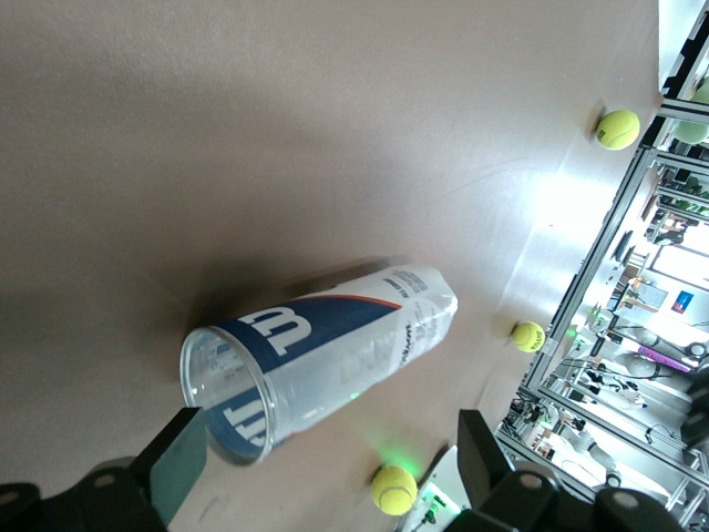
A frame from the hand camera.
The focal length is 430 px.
can (x, y):
(x=334, y=353)
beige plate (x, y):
No beige plate in view
